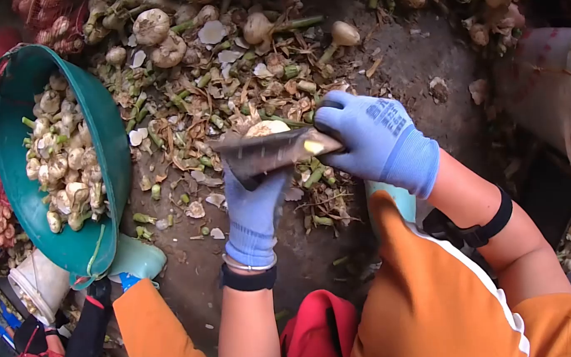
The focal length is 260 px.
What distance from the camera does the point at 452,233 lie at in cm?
26.8

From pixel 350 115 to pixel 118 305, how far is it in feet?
2.037

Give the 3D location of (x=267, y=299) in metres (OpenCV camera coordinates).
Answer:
(-0.023, 0.146, 0.285)

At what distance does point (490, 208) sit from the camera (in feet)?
0.686

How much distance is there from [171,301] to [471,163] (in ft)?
2.983

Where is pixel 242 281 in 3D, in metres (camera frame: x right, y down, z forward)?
(-0.051, 0.118, 0.275)

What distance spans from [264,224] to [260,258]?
1.57 inches

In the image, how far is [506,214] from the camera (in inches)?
8.00

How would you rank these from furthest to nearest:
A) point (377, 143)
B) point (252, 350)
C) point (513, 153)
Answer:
point (513, 153) → point (252, 350) → point (377, 143)

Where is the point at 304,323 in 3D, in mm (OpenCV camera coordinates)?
(27, 223, 347)

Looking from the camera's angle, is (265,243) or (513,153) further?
(513,153)

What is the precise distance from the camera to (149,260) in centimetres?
54.3

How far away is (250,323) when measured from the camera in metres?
0.265

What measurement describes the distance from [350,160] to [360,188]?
265 millimetres

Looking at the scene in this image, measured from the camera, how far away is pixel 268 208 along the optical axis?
252 mm

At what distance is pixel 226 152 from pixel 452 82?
427 mm

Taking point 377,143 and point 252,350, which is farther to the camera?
point 252,350

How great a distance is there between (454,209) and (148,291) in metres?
0.593

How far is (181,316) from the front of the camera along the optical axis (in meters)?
0.736

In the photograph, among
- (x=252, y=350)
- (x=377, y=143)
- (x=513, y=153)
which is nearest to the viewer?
(x=377, y=143)

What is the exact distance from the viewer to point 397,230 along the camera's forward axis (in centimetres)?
25.0

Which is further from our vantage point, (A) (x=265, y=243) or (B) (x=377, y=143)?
(A) (x=265, y=243)

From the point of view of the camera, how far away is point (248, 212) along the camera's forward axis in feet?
0.842
